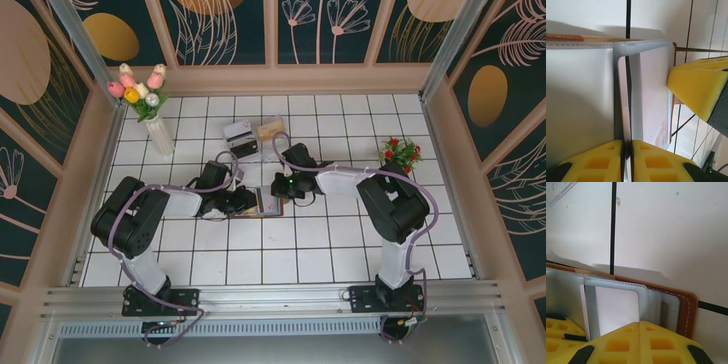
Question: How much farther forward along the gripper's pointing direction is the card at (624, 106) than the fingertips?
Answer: 0.5 centimeters.

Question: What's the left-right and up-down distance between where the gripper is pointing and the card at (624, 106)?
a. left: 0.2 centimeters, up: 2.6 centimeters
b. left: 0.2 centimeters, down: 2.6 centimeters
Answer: a

